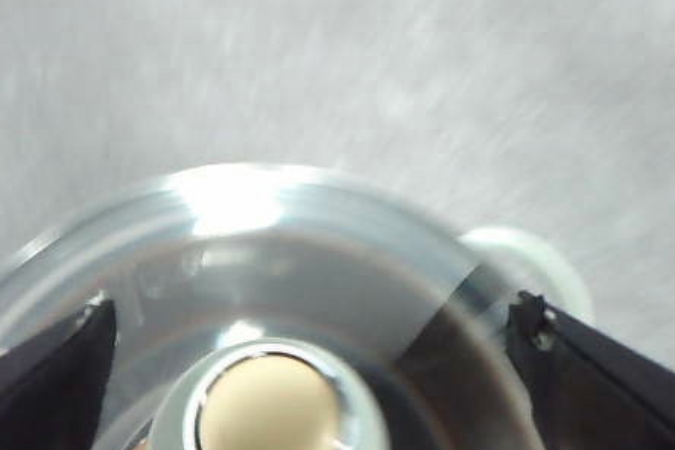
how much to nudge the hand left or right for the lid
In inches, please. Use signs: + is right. -0.4
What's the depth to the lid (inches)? 11.8
